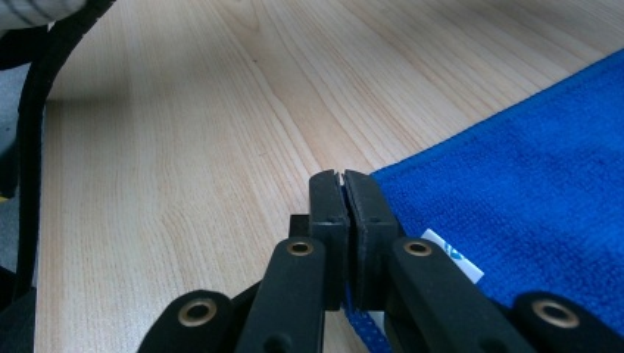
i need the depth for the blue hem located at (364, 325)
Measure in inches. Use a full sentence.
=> The blue hem located at (364, 325) appears at a camera distance of 3.3 in.
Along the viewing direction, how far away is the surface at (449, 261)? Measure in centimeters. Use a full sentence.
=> The surface at (449, 261) lies at roughly 6.4 cm from the camera.
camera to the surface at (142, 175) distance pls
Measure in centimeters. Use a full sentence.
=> The surface at (142, 175) is at a depth of 14.5 cm.
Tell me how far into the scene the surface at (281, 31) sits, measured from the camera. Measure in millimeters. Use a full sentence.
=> The z-distance from the camera to the surface at (281, 31) is 189 mm.
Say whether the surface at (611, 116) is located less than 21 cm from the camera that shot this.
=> yes
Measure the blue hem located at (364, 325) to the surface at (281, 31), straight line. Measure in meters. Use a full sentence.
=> The actual distance between the blue hem located at (364, 325) and the surface at (281, 31) is close to 0.166 m.
